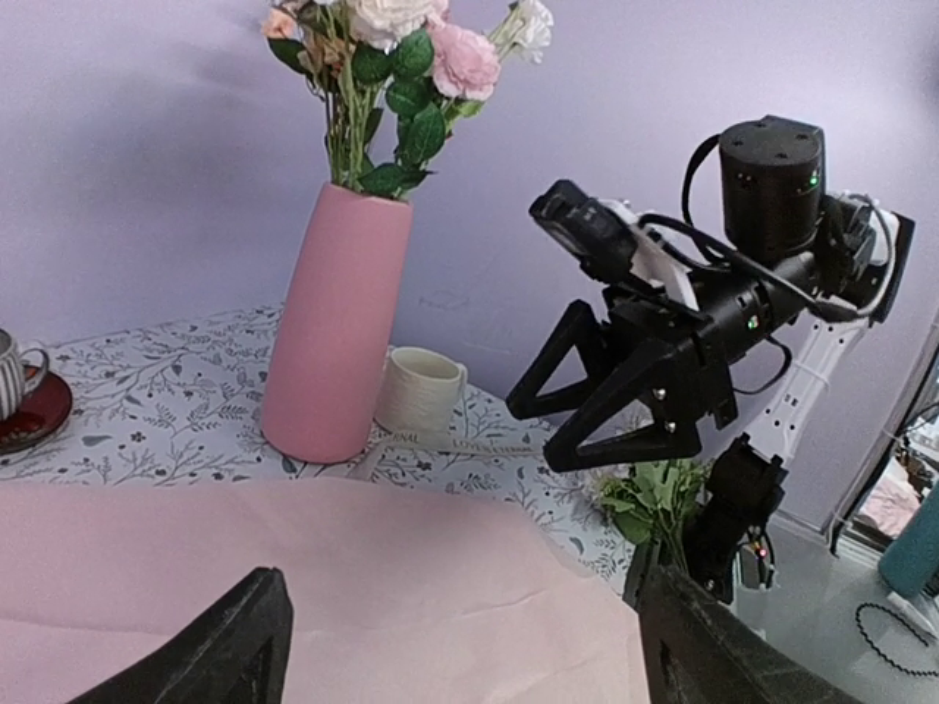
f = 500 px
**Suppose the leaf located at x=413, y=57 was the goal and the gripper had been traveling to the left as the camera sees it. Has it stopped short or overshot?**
Stopped short

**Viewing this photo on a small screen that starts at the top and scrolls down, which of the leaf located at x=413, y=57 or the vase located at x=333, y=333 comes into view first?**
The leaf

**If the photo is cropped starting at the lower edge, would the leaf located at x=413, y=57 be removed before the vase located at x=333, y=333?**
No

